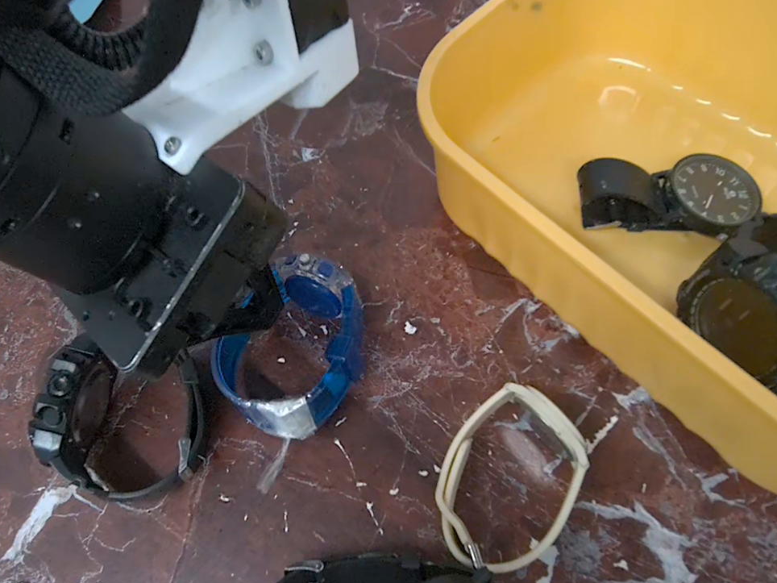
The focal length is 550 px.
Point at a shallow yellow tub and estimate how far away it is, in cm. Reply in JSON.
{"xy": [660, 47], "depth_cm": 28.5}
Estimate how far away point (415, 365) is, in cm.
25.7
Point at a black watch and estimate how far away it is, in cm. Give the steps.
Location: (704, 195)
Endpoints: (579, 194), (760, 194)
Apparent size = 760 − 579 = 181 px
Physical size ≈ 8.5 cm
Distance = focal length × physical size ÷ apparent size = 550 × 8.5 ÷ 181 = 25.8 cm
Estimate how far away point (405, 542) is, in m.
0.226
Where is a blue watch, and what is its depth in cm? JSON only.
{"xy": [317, 282], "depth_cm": 24.9}
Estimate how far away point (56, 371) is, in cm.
23.1
